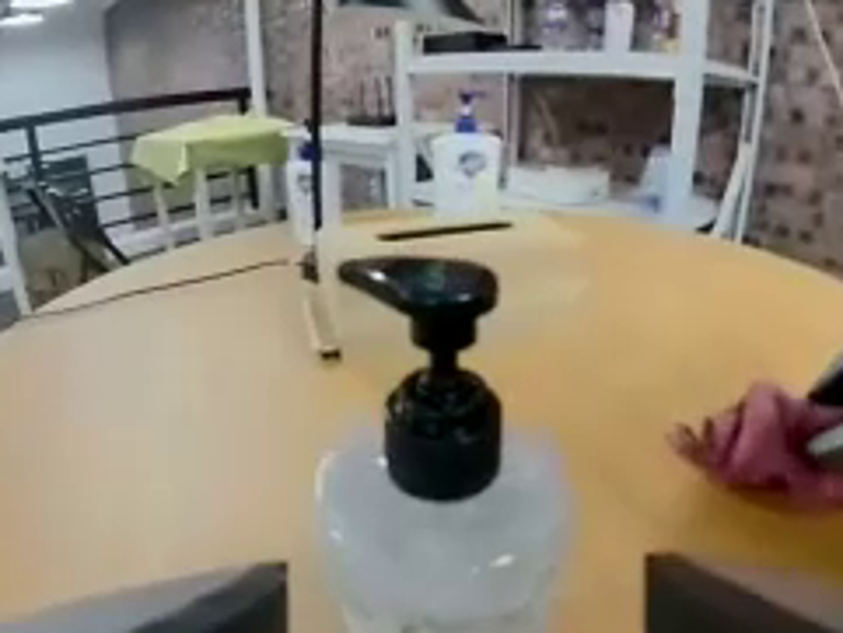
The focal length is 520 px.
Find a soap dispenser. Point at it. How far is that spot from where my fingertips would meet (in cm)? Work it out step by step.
Where the fingertips would meet: pixel (484, 545), depth: about 11.0 cm
Soap dispenser: pixel (445, 522), depth: about 11.6 cm
Ahead = object depth - fingertip depth = 11.6 - 11.0 = 0.6 cm
Right of the fingertips: about -0.9 cm
Down from the fingertips: about -0.3 cm
Straight-line distance = sqrt(ahead^2 + right^2 + down^2) = sqrt(0.6^2 + (-0.9)^2 + (-0.3)^2) = 1.1 cm
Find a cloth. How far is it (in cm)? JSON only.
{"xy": [757, 442], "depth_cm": 27.5}
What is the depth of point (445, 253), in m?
0.429
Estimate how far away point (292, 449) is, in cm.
30.2
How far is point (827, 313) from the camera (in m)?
0.473
